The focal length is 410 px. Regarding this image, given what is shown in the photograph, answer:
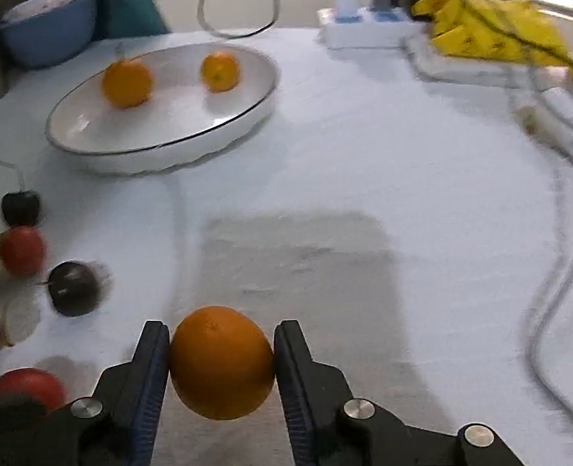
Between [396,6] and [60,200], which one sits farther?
[396,6]

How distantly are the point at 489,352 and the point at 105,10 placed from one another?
1.821ft

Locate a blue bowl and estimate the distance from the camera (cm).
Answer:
(47, 27), 37.9 cm

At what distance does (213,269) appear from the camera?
0.19m

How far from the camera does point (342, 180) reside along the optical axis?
0.759ft

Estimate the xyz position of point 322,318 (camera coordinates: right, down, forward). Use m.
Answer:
(0.016, 0.036, 0.169)

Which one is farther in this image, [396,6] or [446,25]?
[396,6]

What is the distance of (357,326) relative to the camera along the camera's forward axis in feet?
0.54

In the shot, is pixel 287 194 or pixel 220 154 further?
pixel 220 154

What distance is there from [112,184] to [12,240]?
8.1 centimetres

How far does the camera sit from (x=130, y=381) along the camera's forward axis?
0.277ft

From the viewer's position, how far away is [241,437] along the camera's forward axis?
13.4cm

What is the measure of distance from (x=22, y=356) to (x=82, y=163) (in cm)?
13.2

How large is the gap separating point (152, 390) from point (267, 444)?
0.06 meters

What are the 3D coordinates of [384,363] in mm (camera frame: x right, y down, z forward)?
(40, 51, 152)

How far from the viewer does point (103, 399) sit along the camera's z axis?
78mm

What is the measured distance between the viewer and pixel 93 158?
22.1 centimetres

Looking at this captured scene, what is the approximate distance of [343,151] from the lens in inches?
9.90
